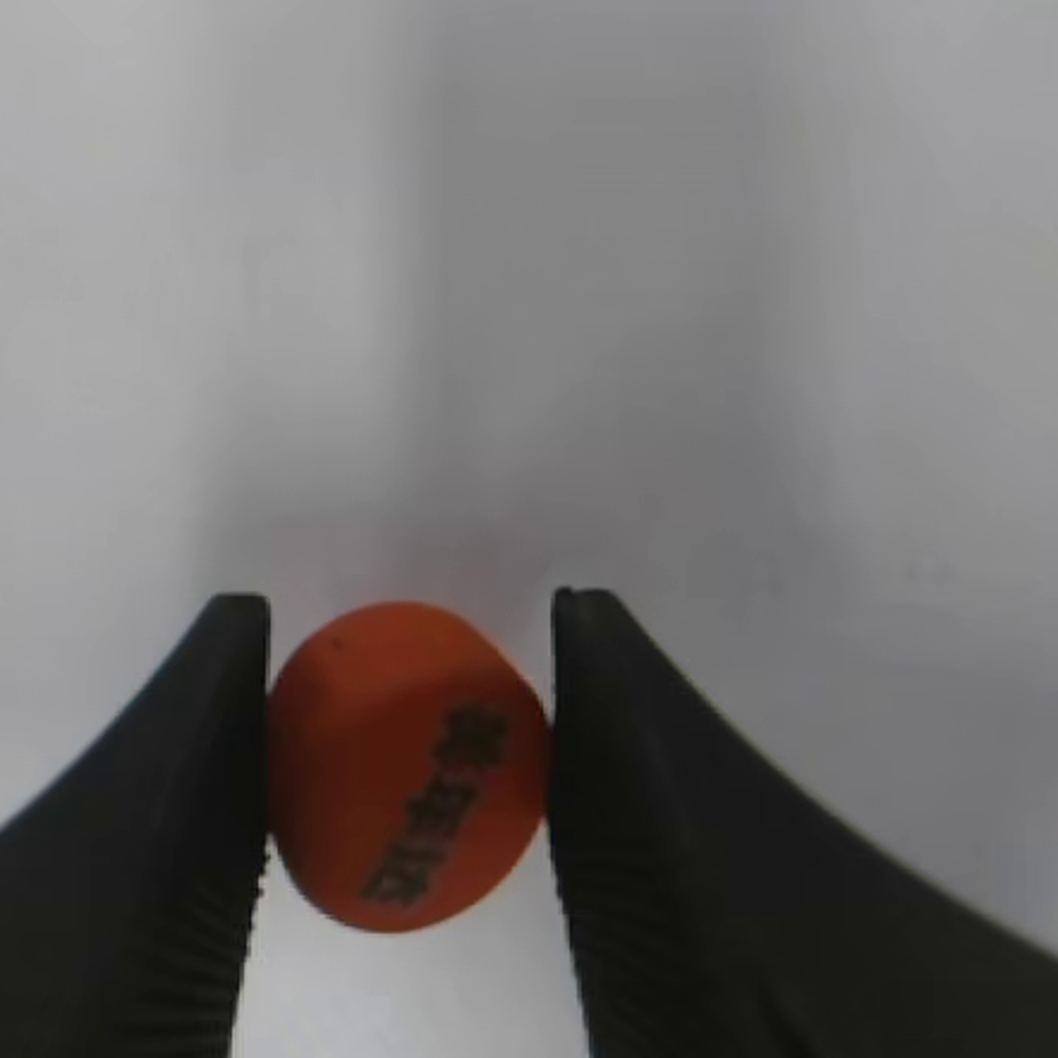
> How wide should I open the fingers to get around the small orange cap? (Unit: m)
approximately 0.025 m
